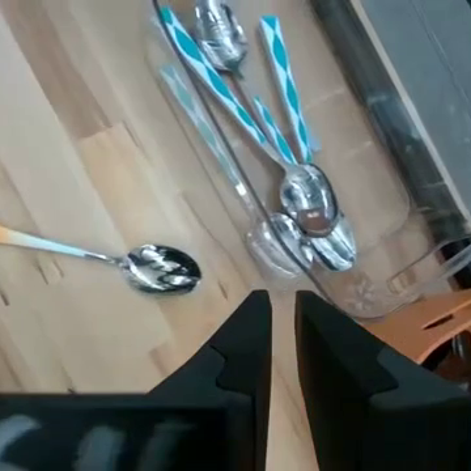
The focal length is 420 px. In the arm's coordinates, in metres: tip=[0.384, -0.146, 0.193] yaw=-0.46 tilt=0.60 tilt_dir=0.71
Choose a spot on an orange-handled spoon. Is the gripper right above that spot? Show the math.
Orange-handled spoon: at (60, 249)
Going straight down, the gripper lands at: (187, 316)
Error right in the picture ≈ -0.083 m
Error up in the picture ≈ 0.042 m
Picture right, in the arm's axes = (cos(yaw), sin(yaw)) = (cos(-0.46), sin(-0.46)) = (0.896, -0.444)
Picture up, in the arm's axes = (-sin(yaw), cos(yaw)) = (0.444, 0.896)
Move = error right * picture right + error up * picture up = -0.083 * (0.896, -0.444) + 0.042 * (0.444, 0.896) = (-0.056, 0.074) m
Target = tip + move = (0.384, -0.146) + (-0.056, 0.074) = (0.328, -0.072) m
Length of the move = sqrt((-0.056)^2 + 0.074^2) = 0.093 m
Lined up (within 0.02 m)? 0.093 >= 0.02, so no
